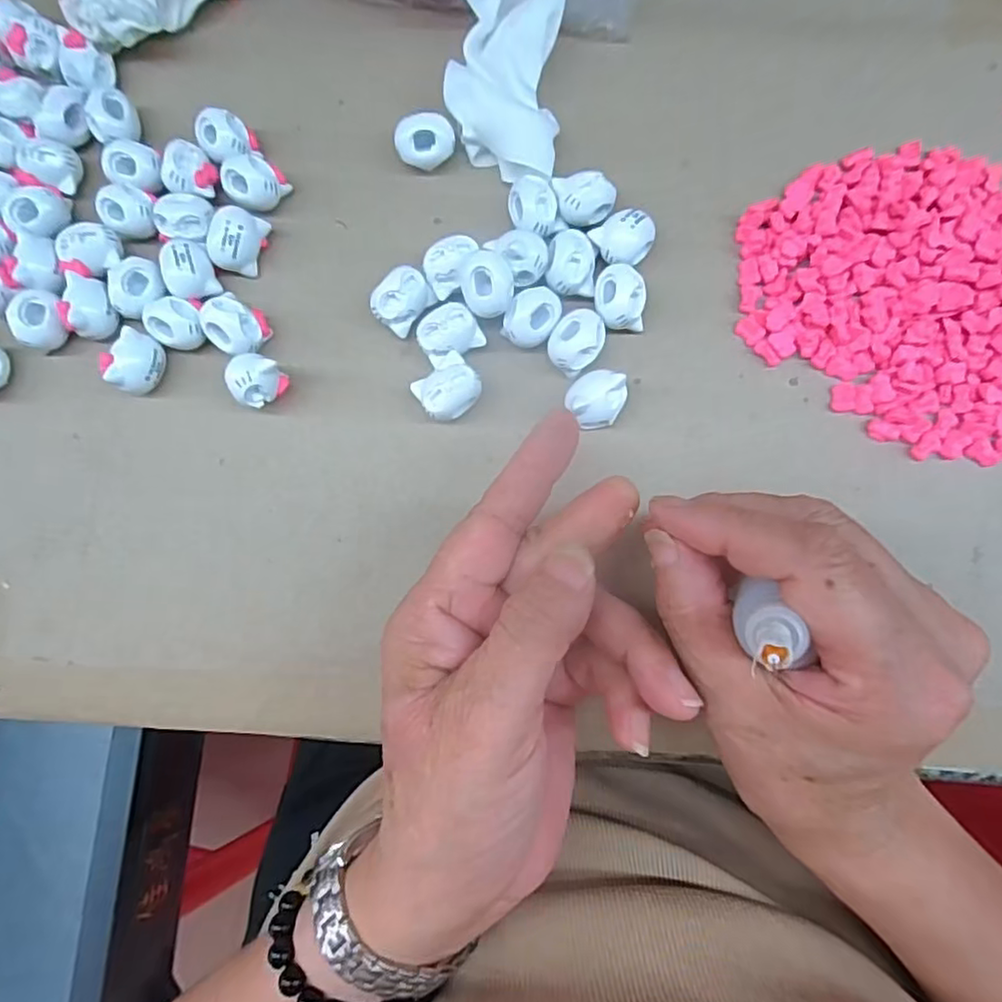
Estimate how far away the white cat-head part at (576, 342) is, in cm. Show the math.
Endpoints: (598, 314), (554, 366)
Physical size ≈ 2.8 cm
Apparent size = √((598 - 554)² + (366 - 314)²) = 68 px
Focal length ≈ 620 px
Distance from the camera = focal length × physical size / apparent size = 620 × 2.8 / 68 = 25.5 cm
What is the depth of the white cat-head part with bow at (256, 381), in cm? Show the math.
Endpoints: (224, 381), (289, 381)
Physical size ≈ 2.7 cm
Apparent size = 289 - 224 = 65 px
Distance from the camera = focal length × physical size / apparent size = 620 × 2.7 / 65 = 25.8 cm
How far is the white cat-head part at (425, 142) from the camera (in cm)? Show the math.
Endpoints: (393, 141), (456, 141)
Physical size ≈ 2.8 cm
Apparent size = 456 - 393 = 63 px
Distance from the camera = focal length × physical size / apparent size = 620 × 2.8 / 63 = 27.6 cm
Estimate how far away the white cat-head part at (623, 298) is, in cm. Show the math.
Endpoints: (620, 263), (620, 331)
Physical size ≈ 2.8 cm
Apparent size = 331 - 263 = 68 px
Distance from the camera = focal length × physical size / apparent size = 620 × 2.8 / 68 = 25.5 cm
